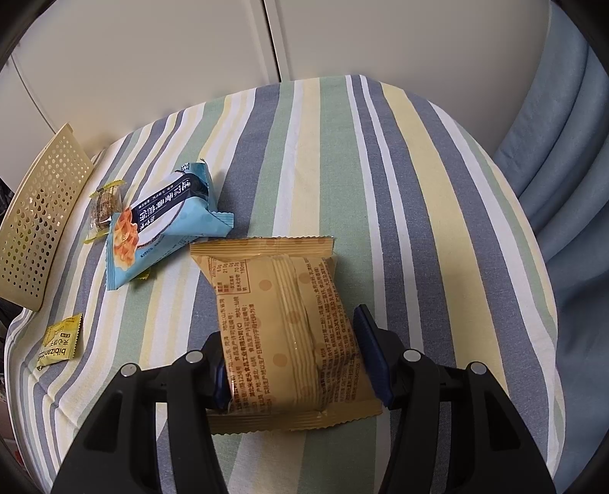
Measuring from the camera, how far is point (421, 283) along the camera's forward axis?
0.405 ft

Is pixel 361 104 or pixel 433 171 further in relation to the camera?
pixel 361 104

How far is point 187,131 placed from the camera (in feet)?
0.772

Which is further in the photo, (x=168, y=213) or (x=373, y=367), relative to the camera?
(x=168, y=213)

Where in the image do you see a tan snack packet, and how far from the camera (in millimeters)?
(281, 327), 84 millimeters

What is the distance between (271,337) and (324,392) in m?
0.032

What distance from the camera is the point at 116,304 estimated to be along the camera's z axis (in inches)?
5.57

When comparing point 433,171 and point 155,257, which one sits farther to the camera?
point 433,171

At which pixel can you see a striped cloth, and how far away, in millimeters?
(342, 171), 170 millimeters

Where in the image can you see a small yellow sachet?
[61, 341]

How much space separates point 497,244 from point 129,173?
1.234 feet

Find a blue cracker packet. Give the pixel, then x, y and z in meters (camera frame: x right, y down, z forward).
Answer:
(162, 224), at (-0.088, -0.014, 0.127)

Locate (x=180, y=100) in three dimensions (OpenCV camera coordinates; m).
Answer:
(-0.172, -0.205, 0.248)

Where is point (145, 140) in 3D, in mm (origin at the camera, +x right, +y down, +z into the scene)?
(-222, -150, 250)

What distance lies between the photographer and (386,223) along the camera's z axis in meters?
0.145

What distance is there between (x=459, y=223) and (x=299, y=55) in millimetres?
249

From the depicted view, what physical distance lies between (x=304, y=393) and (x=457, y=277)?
0.364 feet

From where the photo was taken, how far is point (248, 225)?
157mm

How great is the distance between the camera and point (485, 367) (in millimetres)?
60

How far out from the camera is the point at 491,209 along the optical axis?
0.141 meters

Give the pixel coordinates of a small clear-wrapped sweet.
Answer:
(105,207)

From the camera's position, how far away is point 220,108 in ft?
0.799
